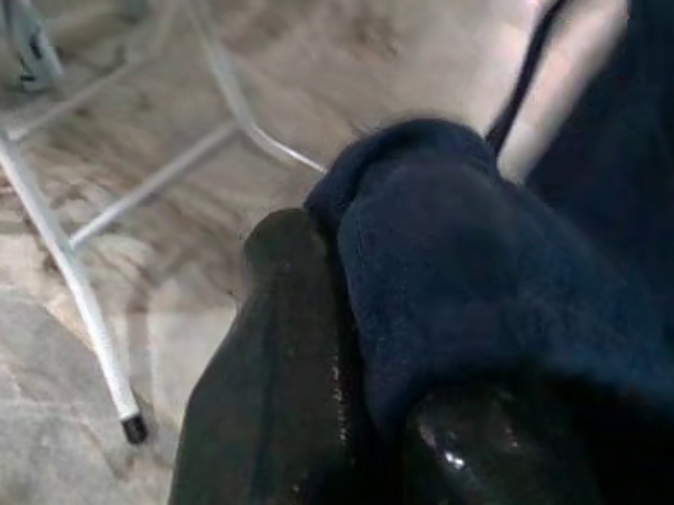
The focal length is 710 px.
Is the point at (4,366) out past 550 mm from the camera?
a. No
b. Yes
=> b.
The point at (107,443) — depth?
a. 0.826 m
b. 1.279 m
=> a.
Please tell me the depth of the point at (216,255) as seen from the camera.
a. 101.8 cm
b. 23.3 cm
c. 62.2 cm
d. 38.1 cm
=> a.
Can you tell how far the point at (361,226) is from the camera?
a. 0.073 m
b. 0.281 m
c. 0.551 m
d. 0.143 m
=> a.
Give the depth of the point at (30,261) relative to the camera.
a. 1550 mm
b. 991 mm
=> b.
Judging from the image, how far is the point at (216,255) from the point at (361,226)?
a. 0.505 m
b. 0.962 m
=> b.
